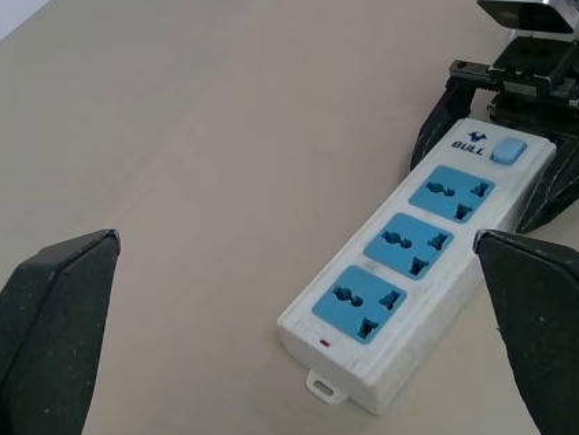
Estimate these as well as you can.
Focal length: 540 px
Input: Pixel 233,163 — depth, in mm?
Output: 401
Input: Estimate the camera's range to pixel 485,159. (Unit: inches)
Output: 12.0
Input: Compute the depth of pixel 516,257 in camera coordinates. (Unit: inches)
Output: 3.6
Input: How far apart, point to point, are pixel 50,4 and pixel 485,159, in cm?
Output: 69.4
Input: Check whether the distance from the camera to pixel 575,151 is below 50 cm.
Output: Yes.
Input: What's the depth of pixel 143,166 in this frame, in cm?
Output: 42.4
